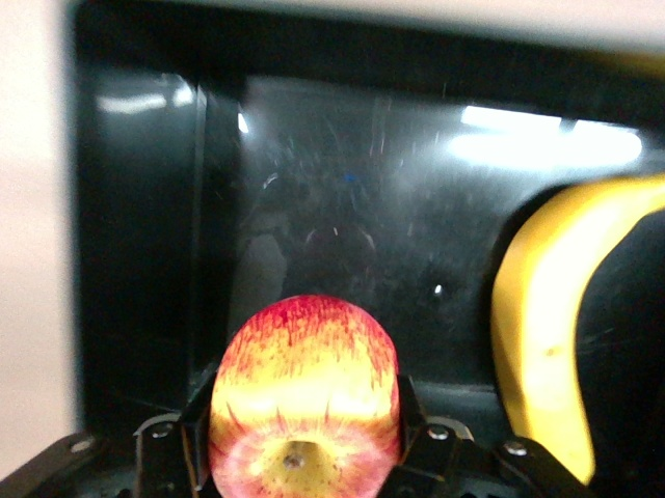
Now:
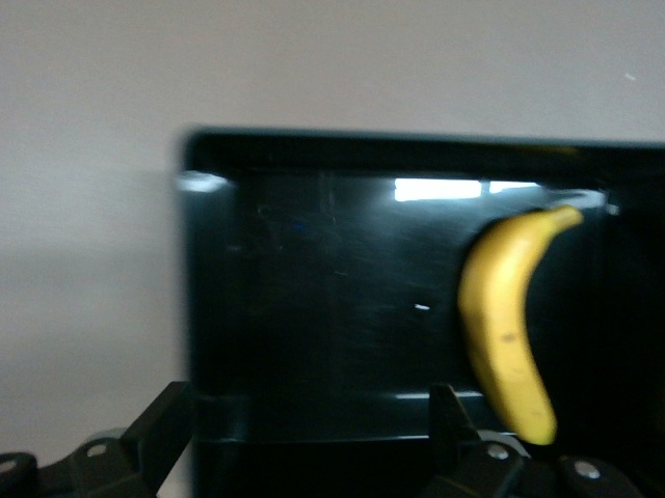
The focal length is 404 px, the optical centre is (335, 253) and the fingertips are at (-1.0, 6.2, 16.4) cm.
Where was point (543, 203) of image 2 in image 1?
[638, 170]
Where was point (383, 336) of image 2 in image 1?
[381, 320]
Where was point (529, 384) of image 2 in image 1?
[568, 417]
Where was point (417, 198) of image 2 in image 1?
[456, 140]
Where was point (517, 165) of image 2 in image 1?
[616, 100]
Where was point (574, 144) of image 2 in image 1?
out of view
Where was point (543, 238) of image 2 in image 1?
[626, 216]
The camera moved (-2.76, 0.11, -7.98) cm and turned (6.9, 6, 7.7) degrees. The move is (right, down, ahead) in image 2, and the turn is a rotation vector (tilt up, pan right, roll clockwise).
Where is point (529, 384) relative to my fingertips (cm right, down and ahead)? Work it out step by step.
In image 1: (568, 417)
Lens distortion: small
Without the rotation = (568, 417) rotated by (-6.9, -6, -7.7) degrees = (547, 435)
Shift in y = 435 - 384 = 51 px
Pixels from centre = 435 - 253 = 182 px
Depth = (focal length * move down - pixels from centre * move ahead) / shift = (404 * 0.11 - 182 * (-7.98)) / 51 = (44.44 - (-1452.36)) / 51 = 1496.8 / 51 = 29.3 cm
Right of the camera ~ 14.1 cm
Down from the camera ~ 9.6 cm
Offset = (right, down, depth) - fingertips = (14.1, 9.6, 29.3) - (-1.0, 6.2, 16.4) = (15.1, 3.4, 12.9) cm
Between the fingers? no
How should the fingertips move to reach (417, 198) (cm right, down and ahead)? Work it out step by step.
In image 1: (456, 140)
Lens distortion: small
Without the rotation = (456, 140) rotated by (-6.9, -6, -7.7) degrees = (397, 181)
Shift in x = 397 - 417 = -20 px
Pixels from centre = 397 - 335 = 62 px
Depth = (focal length * move right - pixels from centre * move ahead) / shift = (404 * (-2.76) - 62 * (-7.98)) / (-20) = (-1115.04 - (-494.76)) / (-20) = -620.28 / (-20) = 31.0 cm
Right of the camera = (x - centre x) * depth / focal length = (417 - 335) * 31.0 / 404 = 6.3 cm
Down from the camera = (y - centre y) * depth / focal length = (198 - 253) * 31.0 / 404 = -4.2 cm
Offset = (right, down, depth) - fingertips = (6.3, -4.2, 31.0) - (-1.0, 6.2, 16.4) = (7.3, -10.4, 14.6) cm
Between the fingers? no
